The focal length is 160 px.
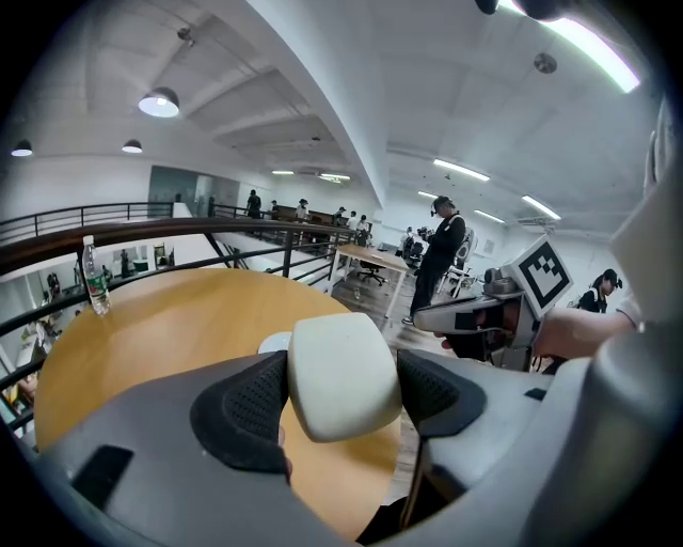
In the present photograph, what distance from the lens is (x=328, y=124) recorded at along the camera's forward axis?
142.8cm

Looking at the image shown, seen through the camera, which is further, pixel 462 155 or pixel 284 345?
pixel 462 155

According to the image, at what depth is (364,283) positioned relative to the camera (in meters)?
3.406

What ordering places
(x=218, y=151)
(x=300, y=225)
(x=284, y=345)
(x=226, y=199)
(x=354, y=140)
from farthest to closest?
(x=226, y=199), (x=218, y=151), (x=354, y=140), (x=300, y=225), (x=284, y=345)

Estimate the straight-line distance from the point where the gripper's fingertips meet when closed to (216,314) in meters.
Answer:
0.506

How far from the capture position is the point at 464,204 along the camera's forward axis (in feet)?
18.609

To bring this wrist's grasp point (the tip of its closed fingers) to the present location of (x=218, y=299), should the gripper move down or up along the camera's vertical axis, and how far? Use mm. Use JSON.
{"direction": "down", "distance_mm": 42}

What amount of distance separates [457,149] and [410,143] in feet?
3.996

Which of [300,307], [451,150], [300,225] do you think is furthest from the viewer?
[451,150]

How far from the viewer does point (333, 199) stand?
6627mm

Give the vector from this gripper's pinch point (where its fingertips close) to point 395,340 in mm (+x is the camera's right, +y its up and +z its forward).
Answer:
(620, -763, 1698)

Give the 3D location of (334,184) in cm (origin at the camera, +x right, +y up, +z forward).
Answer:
(-37.7, 383.5, 646.3)

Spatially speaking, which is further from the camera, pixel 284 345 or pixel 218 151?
pixel 218 151

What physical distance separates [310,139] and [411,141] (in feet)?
10.041

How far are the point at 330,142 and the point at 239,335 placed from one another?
5694 millimetres

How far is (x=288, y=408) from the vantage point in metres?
0.240

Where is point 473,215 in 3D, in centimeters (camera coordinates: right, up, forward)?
(573.3, 253.4, 575.2)

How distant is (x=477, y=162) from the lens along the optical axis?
2996mm

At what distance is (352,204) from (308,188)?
2.152m

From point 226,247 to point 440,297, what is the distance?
695.2cm

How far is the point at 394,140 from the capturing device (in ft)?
11.488

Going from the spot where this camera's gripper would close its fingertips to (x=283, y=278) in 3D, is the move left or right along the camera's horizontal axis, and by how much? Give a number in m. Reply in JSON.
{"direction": "left", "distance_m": 0.314}

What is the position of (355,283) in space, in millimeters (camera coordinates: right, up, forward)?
(258, -226, 3269)

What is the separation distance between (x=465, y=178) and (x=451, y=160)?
3.753ft

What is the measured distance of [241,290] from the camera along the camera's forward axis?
22.94 inches

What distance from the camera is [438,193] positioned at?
562.8 cm

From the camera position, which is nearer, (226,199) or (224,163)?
(224,163)
